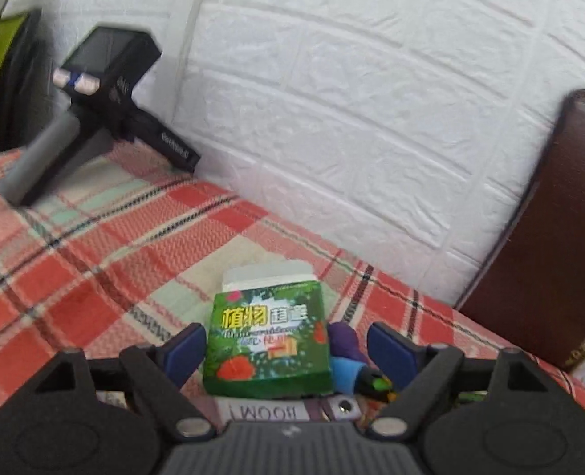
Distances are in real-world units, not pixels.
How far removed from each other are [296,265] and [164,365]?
107mm

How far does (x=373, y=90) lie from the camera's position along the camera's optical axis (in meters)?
0.258

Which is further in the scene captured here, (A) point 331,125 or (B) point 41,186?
(A) point 331,125

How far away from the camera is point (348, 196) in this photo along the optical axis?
0.303 meters

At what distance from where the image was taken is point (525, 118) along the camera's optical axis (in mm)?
212

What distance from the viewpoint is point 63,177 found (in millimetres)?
240

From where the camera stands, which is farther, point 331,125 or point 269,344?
point 331,125

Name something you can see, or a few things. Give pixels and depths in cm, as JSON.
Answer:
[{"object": "green box", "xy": [266, 343], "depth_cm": 14.6}, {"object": "plaid cloth", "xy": [73, 282], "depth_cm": 16.0}, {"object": "white brick wall", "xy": [371, 100], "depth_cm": 26.2}, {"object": "white box", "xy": [269, 277], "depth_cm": 18.4}, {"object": "dark brown panel", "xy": [558, 229], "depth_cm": 21.6}]

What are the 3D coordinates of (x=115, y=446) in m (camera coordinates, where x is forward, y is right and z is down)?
(0.043, -0.031, 0.036)

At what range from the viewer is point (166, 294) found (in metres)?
0.187

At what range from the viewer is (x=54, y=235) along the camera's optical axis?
190 millimetres

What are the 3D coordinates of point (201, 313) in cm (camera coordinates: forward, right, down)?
(18.5, -5.3, 4.4)

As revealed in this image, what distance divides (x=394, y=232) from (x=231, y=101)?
0.676ft

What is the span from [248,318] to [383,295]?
140 mm

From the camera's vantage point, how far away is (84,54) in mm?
212

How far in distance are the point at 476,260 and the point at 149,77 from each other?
15.67 inches

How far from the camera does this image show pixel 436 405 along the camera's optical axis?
0.063 meters

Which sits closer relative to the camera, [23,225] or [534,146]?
[23,225]
